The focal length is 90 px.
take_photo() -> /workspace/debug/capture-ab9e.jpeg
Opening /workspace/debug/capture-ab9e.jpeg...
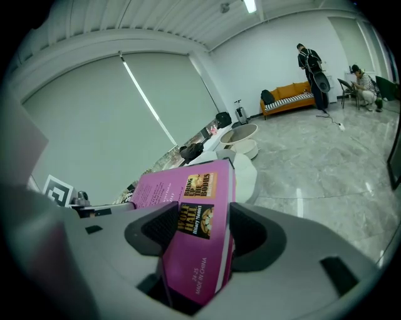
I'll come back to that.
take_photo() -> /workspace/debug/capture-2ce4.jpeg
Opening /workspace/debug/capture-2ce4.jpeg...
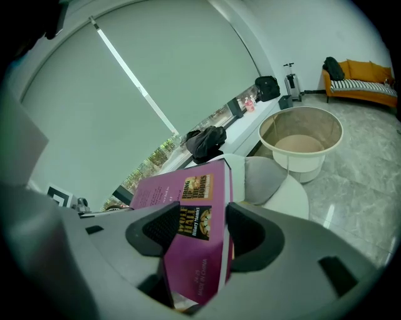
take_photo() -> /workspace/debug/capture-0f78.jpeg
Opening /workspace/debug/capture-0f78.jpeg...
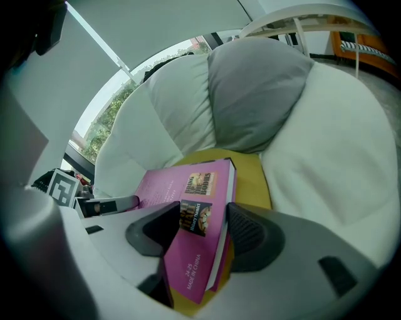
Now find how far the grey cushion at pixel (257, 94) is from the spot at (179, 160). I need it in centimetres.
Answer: 27 cm
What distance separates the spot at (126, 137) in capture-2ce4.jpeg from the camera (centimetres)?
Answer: 62 cm
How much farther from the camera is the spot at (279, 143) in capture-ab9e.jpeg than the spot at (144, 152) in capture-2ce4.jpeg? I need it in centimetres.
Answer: 58 cm
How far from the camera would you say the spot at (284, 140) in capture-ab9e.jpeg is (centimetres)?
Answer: 127 cm
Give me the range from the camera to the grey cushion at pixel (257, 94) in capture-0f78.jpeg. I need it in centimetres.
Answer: 13 cm
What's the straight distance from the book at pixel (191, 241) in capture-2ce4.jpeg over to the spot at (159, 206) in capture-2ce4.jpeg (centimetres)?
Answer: 5 cm
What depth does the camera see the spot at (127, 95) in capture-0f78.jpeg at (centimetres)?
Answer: 58 cm
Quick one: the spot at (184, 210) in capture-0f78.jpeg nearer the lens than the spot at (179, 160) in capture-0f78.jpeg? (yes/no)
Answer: Yes
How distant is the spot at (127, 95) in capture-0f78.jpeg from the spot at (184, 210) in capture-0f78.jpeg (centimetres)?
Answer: 98 cm
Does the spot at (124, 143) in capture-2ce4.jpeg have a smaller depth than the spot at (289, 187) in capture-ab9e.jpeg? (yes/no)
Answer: Yes
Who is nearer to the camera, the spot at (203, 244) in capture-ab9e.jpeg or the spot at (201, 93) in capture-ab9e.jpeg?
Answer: The spot at (203, 244) in capture-ab9e.jpeg
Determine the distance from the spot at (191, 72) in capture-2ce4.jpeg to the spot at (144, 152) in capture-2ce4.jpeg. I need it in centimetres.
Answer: 85 cm
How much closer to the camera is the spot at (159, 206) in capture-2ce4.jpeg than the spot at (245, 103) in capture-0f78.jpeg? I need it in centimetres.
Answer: 7 cm
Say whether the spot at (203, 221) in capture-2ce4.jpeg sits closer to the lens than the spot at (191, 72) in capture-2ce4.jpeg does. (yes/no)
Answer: Yes
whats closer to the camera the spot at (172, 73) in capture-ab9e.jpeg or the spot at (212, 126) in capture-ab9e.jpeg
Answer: The spot at (172, 73) in capture-ab9e.jpeg
